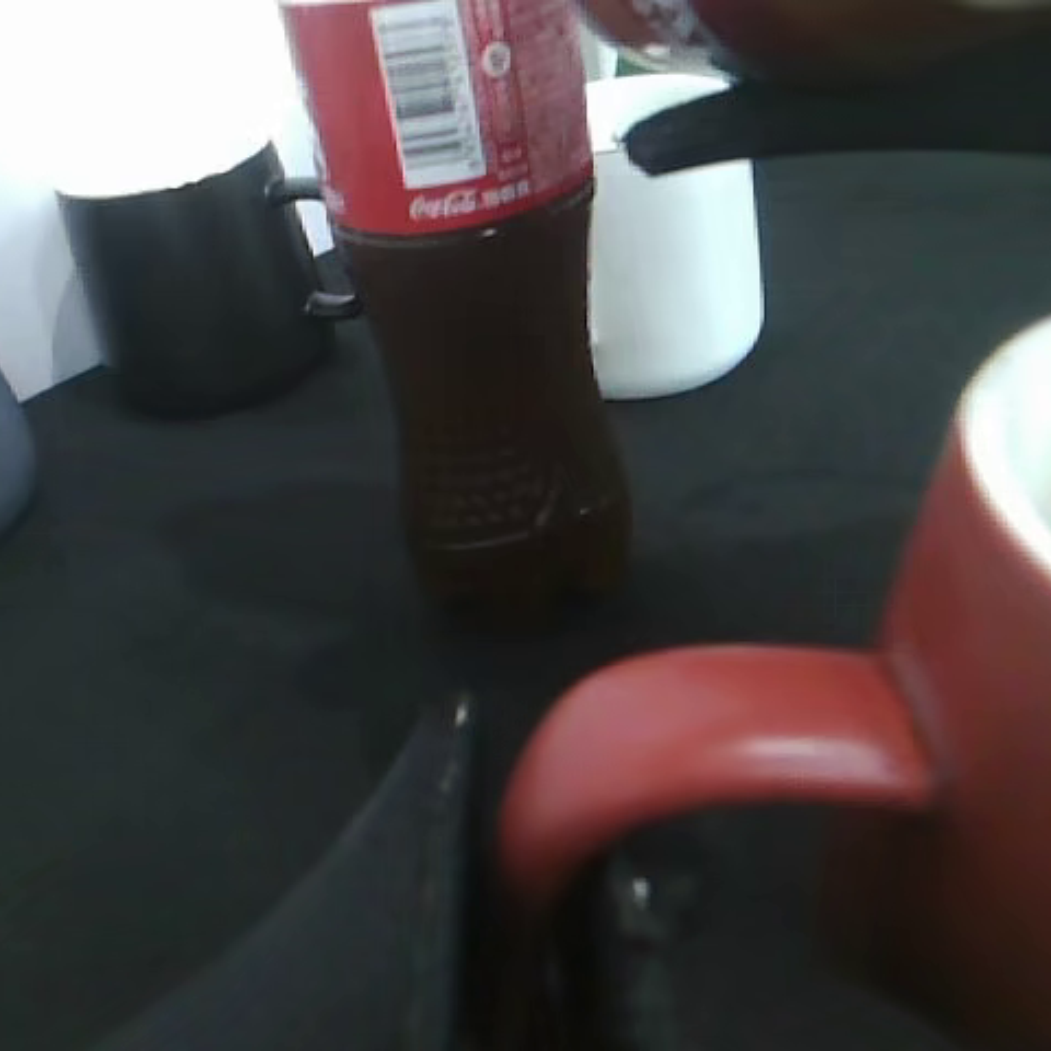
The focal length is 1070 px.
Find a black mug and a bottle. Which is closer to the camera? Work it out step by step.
Black mug: at (198, 272), depth ≈ 37.9 cm
Bottle: at (445, 104), depth ≈ 19.9 cm
Comparison: 19.9 < 37.9
Closer to the camera: bottle
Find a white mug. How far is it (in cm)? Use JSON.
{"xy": [675, 241], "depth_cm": 33.5}
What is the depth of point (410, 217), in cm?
21.1
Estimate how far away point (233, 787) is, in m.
0.24
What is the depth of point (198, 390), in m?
0.40
